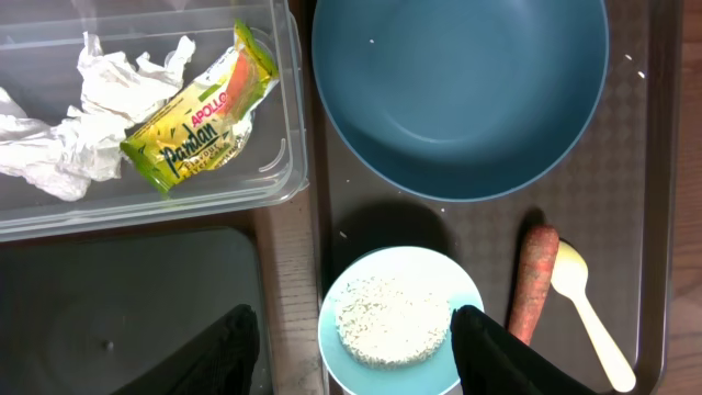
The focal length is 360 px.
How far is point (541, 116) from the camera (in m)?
0.270
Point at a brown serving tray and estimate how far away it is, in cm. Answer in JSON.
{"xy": [647, 221], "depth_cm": 30.9}
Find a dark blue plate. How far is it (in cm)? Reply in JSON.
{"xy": [461, 88], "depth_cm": 28.2}
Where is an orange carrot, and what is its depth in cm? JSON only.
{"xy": [532, 279], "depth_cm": 28.2}
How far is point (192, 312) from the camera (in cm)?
28.5
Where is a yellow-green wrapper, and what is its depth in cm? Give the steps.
Pixel: (203, 114)
Edges: (149, 180), (270, 52)
Size in the image = √((270 − 149)² + (180 − 52)²) = 176 px
True size ≈ 12.5 cm
Depth = focal length × true size ÷ size in the image = 360 × 12.5 ÷ 176 = 25.6 cm
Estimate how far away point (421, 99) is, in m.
0.280
